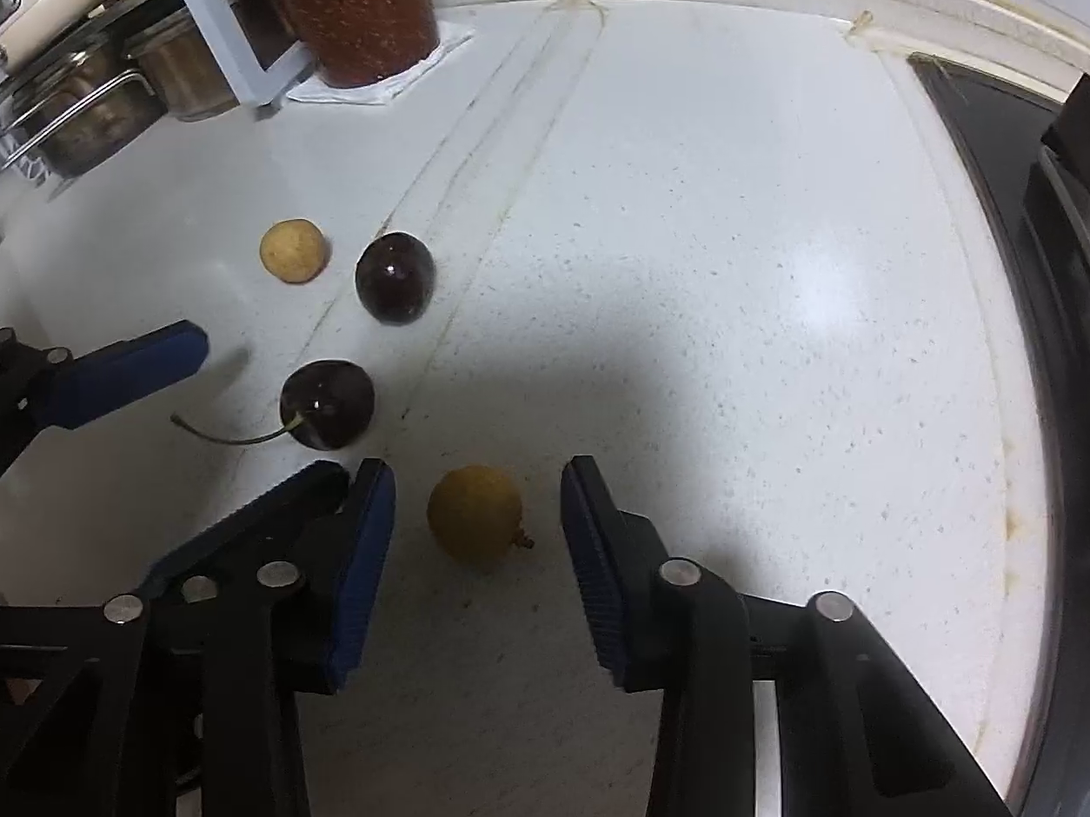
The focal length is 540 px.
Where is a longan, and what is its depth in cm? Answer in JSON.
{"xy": [474, 514], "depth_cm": 11.5}
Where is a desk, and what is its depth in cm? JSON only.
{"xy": [728, 273], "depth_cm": 16.1}
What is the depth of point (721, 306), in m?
0.154
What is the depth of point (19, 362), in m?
0.112
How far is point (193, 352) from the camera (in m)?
0.145
